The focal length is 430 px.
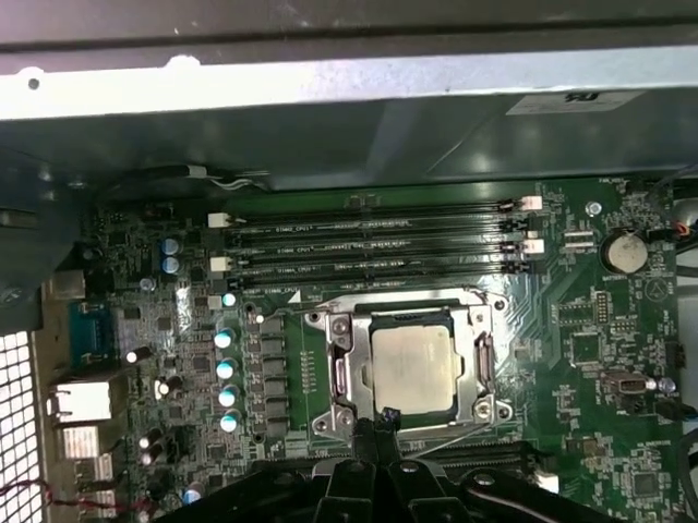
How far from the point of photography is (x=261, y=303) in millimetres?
218

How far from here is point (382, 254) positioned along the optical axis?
21.8 cm

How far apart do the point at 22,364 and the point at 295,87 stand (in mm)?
177

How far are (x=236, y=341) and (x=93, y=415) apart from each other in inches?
2.72

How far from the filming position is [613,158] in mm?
190

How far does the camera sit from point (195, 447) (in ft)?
0.721

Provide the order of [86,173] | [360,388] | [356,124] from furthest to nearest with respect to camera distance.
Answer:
1. [360,388]
2. [86,173]
3. [356,124]

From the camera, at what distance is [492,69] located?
69 mm

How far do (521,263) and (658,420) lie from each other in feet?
0.381

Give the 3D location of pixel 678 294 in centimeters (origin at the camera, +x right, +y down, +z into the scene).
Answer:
(18.8, 1.6, 24.2)

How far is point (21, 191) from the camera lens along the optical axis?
137mm

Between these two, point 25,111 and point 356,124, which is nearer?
point 25,111

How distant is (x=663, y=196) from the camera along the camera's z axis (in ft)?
0.733

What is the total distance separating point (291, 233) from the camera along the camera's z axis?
21.7cm

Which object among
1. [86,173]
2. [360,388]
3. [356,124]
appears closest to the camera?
[356,124]

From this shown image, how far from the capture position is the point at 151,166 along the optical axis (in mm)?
158

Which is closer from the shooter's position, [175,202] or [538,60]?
[538,60]

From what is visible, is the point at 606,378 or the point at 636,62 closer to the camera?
the point at 636,62

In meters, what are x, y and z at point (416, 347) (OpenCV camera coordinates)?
(0.034, 0.039, 0.213)

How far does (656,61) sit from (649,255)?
0.630 ft

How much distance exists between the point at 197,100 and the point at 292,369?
0.171 metres

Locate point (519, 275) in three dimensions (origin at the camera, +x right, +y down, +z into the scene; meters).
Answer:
(0.089, 0.004, 0.222)

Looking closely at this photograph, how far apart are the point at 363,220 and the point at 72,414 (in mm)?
159
